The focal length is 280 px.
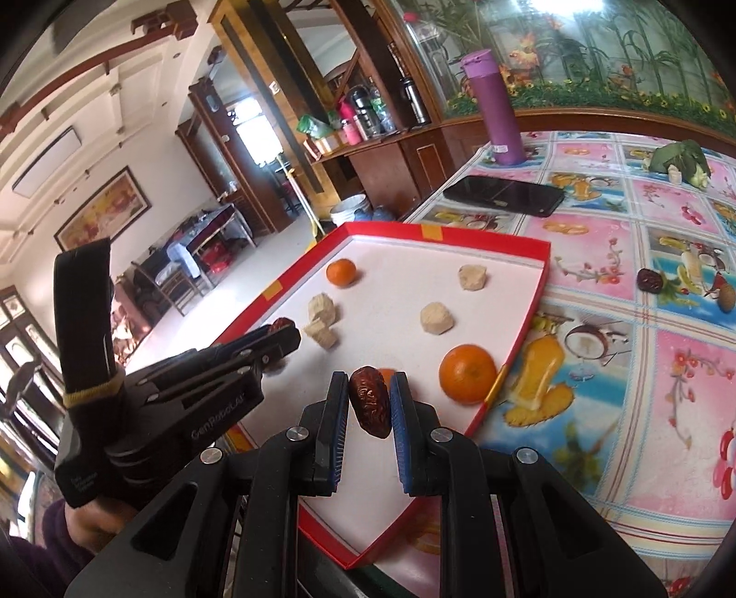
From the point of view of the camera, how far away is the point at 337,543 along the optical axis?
11.5 cm

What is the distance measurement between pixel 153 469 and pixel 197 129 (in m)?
5.11

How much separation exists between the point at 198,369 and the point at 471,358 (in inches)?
6.78

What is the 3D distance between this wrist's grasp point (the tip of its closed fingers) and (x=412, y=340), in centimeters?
8.8

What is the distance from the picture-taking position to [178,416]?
0.296 ft

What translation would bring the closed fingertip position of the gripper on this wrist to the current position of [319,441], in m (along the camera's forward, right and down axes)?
(-0.054, -0.014, 0.003)

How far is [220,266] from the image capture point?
3.52 metres

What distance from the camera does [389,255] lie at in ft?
1.01

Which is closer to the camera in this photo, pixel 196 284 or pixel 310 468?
pixel 310 468

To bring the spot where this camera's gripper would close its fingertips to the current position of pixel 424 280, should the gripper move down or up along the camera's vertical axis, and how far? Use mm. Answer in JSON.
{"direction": "up", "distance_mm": 61}

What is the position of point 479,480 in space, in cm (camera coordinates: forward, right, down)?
(5.8, 2.9, 4.4)

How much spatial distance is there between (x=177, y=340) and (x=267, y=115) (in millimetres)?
2375

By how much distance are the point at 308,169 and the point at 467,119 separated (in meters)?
1.35

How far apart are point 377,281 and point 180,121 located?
17.051 feet

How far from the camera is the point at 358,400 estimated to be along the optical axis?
0.11m

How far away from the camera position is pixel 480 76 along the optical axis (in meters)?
0.32

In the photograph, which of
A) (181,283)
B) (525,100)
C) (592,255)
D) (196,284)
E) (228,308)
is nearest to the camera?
(592,255)

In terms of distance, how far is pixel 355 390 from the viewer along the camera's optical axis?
0.11 meters

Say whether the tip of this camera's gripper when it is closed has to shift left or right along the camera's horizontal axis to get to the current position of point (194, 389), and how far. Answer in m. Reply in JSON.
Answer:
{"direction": "left", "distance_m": 0.082}

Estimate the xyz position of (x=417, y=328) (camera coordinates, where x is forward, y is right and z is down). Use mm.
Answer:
(217, 40, 17)

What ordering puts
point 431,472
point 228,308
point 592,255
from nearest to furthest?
point 431,472, point 592,255, point 228,308

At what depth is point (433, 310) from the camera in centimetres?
20.5

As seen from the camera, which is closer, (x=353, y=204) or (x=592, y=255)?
(x=592, y=255)

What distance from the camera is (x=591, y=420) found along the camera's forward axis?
11.2cm

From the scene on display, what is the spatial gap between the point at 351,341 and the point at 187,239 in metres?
3.55

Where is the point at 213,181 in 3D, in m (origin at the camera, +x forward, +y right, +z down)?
(3.964, -2.594, -2.139)
